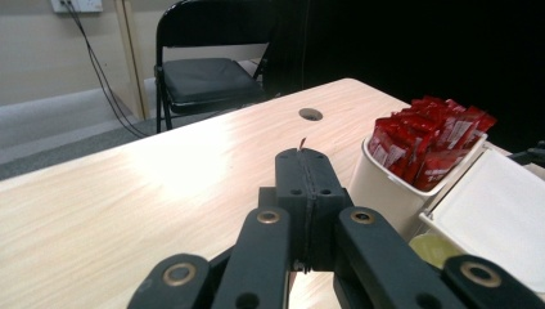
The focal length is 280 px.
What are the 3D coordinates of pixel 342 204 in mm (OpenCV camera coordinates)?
(20, 14, 81)

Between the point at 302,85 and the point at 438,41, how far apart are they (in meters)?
0.835

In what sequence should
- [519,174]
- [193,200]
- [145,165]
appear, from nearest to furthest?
[519,174] < [193,200] < [145,165]

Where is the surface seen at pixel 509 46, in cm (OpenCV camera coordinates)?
(76.6, -34.8, 89.5)

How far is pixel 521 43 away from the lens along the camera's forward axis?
2.861 ft

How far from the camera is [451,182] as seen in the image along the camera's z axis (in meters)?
0.243

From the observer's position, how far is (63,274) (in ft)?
0.863

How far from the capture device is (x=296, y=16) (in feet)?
5.085

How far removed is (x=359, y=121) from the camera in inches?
22.31

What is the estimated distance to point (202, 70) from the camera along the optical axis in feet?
4.018

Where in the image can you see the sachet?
(302,143)

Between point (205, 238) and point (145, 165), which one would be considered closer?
point (205, 238)

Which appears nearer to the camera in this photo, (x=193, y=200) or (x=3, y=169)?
(x=193, y=200)

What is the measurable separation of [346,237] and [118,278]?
0.277 m

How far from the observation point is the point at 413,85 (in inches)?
47.09

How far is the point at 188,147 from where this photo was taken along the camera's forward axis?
0.435 meters

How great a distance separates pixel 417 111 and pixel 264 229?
0.837ft

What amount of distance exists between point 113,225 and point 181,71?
3.285ft

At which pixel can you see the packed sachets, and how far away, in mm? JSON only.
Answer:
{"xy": [429, 143], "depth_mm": 242}
